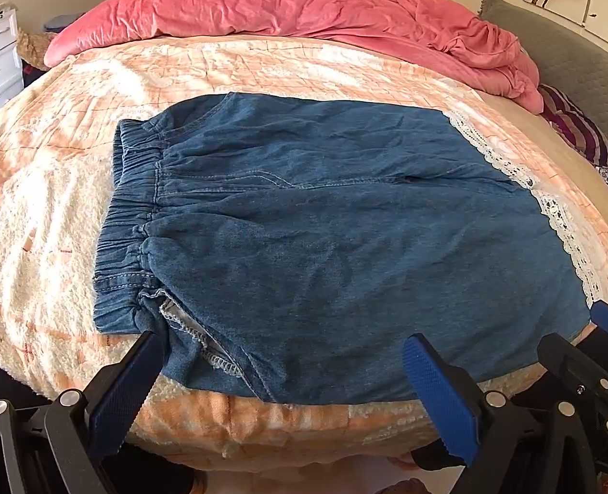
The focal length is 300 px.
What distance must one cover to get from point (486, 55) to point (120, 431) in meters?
1.156

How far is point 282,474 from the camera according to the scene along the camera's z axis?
1.500 ft

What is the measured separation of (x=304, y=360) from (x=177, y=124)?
23.0 centimetres

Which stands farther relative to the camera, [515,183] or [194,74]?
[194,74]

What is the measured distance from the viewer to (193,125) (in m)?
0.247

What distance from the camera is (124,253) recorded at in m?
0.149

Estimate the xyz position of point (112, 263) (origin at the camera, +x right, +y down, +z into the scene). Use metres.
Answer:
(-0.110, 0.009, 0.145)

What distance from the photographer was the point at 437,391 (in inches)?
3.18

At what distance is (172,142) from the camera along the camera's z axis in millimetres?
227

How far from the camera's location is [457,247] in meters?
0.217

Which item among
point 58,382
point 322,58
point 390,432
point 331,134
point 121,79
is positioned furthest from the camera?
point 322,58

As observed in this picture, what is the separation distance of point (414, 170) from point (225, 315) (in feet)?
0.700

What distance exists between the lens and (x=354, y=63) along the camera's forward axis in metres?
0.543

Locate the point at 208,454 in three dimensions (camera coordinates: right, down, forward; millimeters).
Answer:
(-65, 146, 162)

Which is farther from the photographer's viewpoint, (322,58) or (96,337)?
(322,58)

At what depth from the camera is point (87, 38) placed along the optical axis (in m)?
0.517

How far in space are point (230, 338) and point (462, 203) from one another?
243 millimetres

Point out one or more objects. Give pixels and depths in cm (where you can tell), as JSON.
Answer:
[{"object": "denim pants", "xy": [335, 250], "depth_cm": 19.5}, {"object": "peach blanket", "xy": [22, 226]}, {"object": "pink duvet", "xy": [287, 9], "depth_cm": 65.2}]
